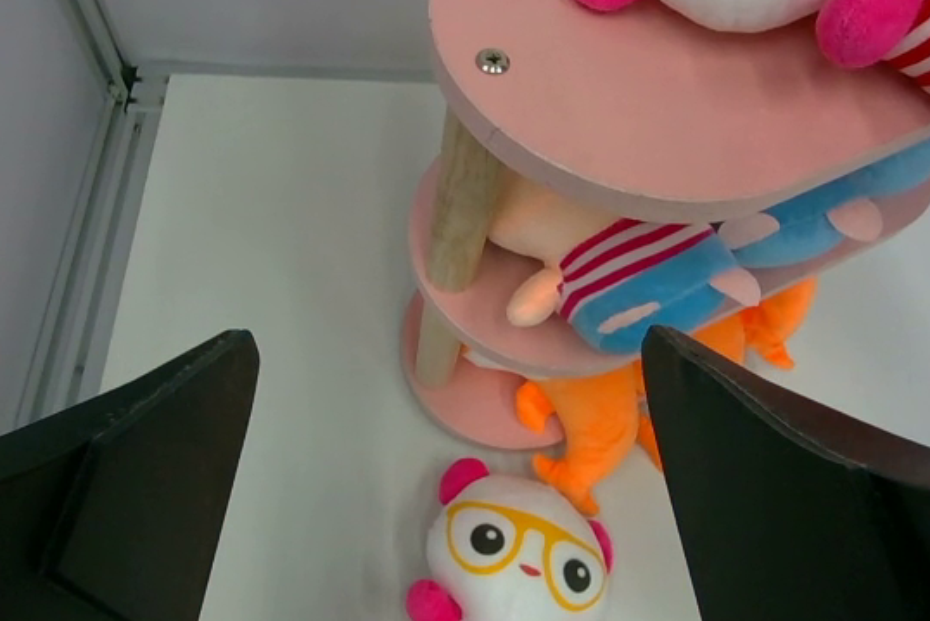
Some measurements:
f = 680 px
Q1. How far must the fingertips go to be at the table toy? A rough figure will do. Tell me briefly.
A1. About 332 mm straight-line.

